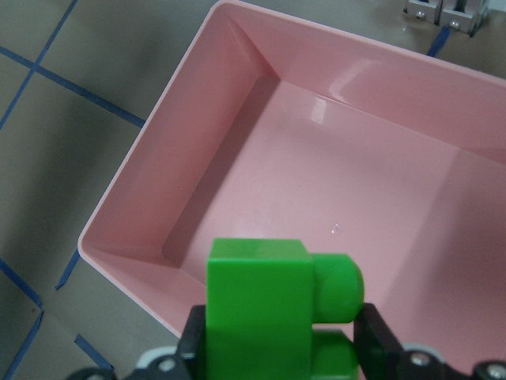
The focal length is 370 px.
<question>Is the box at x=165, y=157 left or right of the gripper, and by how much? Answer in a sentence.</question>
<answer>Taken left-right from the claw, the box at x=165, y=157 is located 9.3 cm left.</answer>
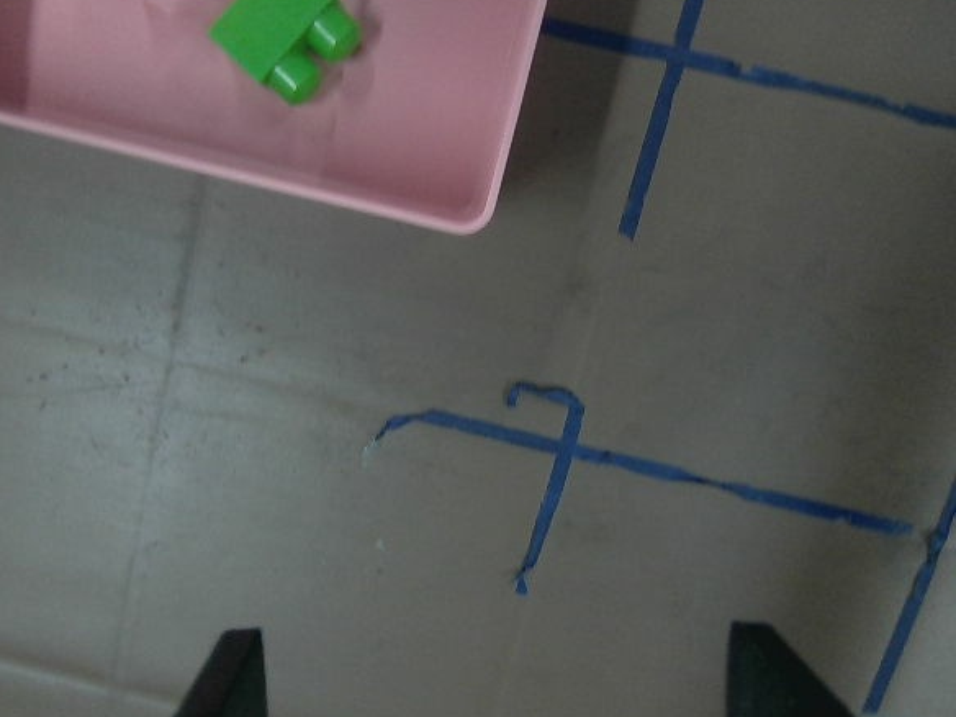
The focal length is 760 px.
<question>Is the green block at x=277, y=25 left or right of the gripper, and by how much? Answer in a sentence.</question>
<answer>Taken left-right from the claw, the green block at x=277, y=25 is located 9.6 cm left.</answer>
